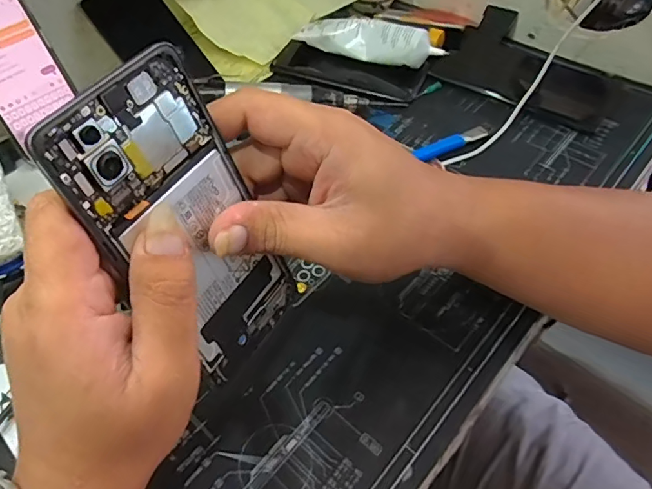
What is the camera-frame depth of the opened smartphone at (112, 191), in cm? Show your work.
Edges: (84, 91), (254, 348)
True size across the line of sight: about 14.3 cm
Size in pixels = sqrt((254 - 84)^2 + (348 - 91)^2) = 308 px
Focal length: about 510 px
Distance from the camera = focal length * true size / size in pixels = 510 * 14.3 / 308 = 23.7 cm
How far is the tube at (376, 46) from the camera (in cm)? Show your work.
Edges: (298, 31), (442, 55)
True size across the line of sight: about 15.0 cm
Size in pixels = sqrt((442 - 298)^2 + (55 - 31)^2) = 146 px
Distance from the camera = focal length * true size / size in pixels = 510 * 15.0 / 146 = 52.4 cm
